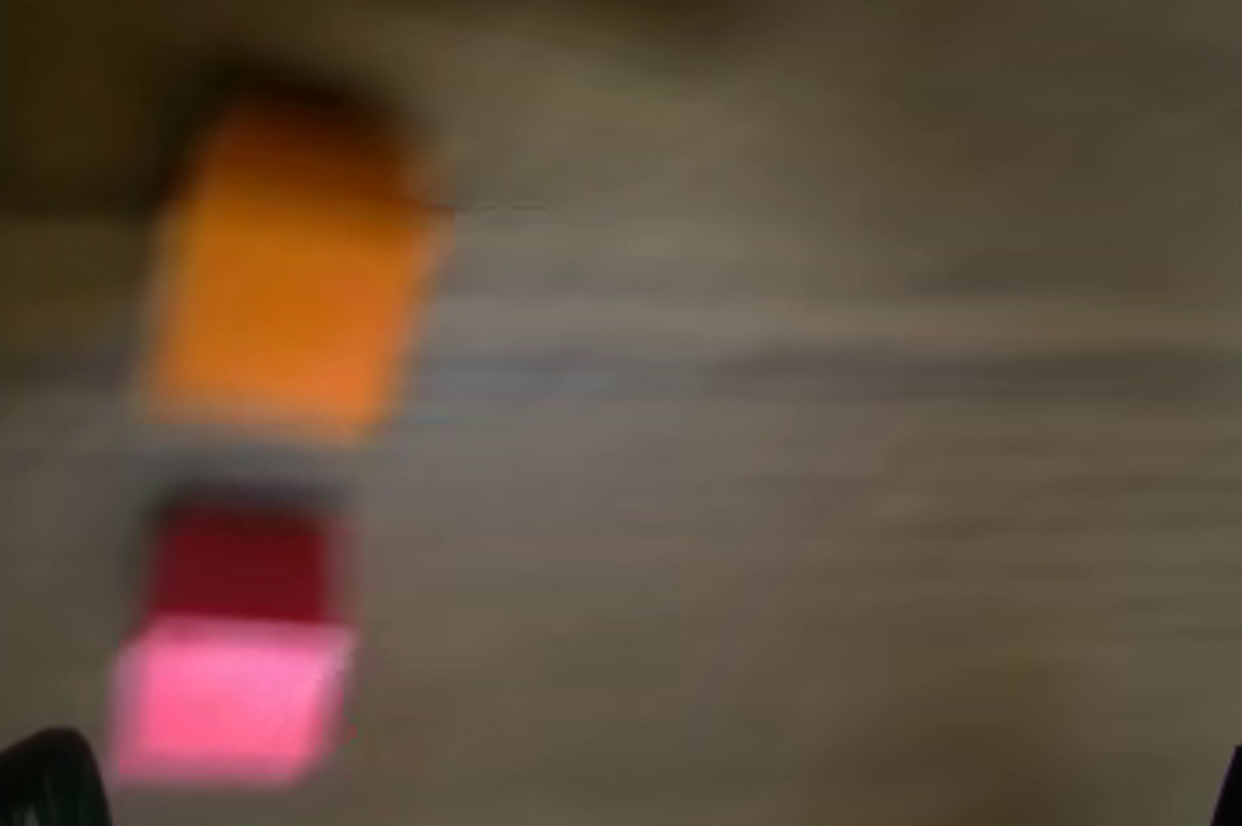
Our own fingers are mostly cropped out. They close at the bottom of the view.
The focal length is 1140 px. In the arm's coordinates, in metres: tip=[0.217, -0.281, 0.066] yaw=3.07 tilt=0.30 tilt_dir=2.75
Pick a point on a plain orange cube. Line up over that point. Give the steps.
Plain orange cube: at (302, 246)
Going straight down, the gripper lands at: (531, 351)
Error right in the image: about -0.025 m
Error up in the image: about 0.031 m
Image right, in the arm's axes = (cos(yaw), sin(yaw)) = (cos(3.07), sin(3.07)) = (-0.997, 0.072)
Image up, in the arm's axes = (-sin(yaw), cos(yaw)) = (-0.072, -0.997)
Move = error right * image right + error up * image up = -0.025 * (-0.997, 0.072) + 0.031 * (-0.072, -0.997) = (0.023, -0.033) m
Target = tip + move = (0.217, -0.281) + (0.023, -0.033) = (0.240, -0.314) m
Length of the move = sqrt(0.023^2 + (-0.033)^2) = 0.040 m
Lined up before moving (within 0.02 m)? 0.040 >= 0.02, so no
